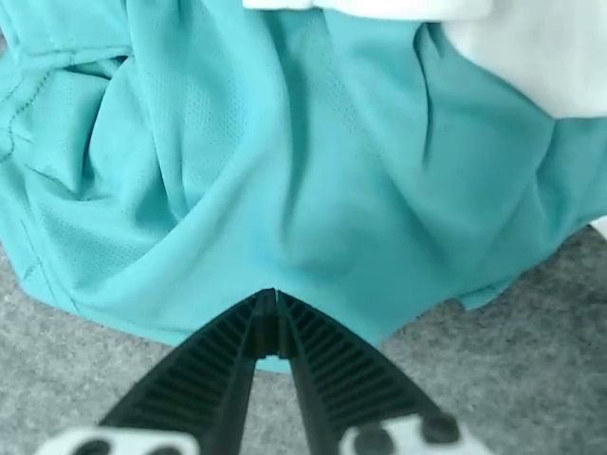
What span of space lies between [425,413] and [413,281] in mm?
57

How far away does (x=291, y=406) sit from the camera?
0.159m

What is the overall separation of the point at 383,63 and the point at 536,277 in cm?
9.1

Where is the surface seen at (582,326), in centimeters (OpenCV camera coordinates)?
(9.7, 3.3, 14.8)

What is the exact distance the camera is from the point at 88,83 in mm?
136

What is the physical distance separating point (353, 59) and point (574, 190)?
0.237 feet

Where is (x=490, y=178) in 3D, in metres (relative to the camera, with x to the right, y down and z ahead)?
(0.052, -0.014, 0.119)

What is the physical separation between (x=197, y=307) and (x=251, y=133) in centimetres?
6.1

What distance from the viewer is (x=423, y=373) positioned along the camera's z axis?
154 mm

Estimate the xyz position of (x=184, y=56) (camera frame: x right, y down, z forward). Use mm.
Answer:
(-35, -52, 128)

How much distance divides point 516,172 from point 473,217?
0.053ft

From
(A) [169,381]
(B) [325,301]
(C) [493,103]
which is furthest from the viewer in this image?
(B) [325,301]

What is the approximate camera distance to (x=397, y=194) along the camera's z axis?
123mm

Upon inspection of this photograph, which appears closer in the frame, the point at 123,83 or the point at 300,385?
the point at 300,385

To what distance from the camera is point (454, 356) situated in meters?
0.152

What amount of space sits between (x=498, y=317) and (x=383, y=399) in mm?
82

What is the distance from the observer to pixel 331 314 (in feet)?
0.454

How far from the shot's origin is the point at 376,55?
105mm

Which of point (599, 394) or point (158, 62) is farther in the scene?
point (599, 394)

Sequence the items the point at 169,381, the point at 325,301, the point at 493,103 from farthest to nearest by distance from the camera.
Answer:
the point at 325,301
the point at 493,103
the point at 169,381

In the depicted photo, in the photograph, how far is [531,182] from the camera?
0.392 feet

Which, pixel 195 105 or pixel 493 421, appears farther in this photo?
pixel 493 421

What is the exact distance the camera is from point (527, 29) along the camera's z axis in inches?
4.04
